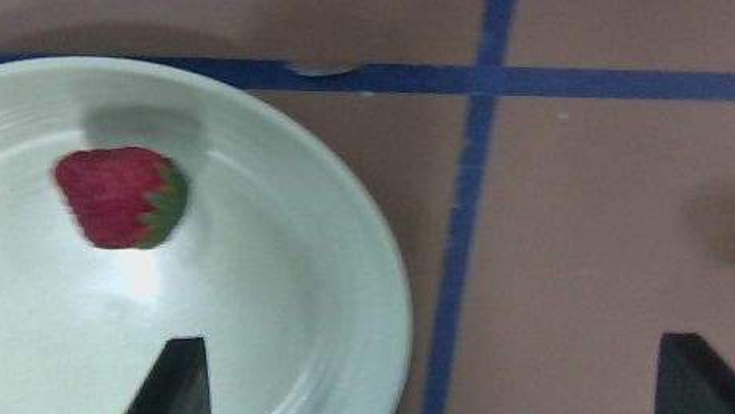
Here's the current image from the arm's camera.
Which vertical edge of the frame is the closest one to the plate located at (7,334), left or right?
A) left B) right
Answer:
A) left
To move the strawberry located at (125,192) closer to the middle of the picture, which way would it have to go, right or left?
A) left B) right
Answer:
B) right
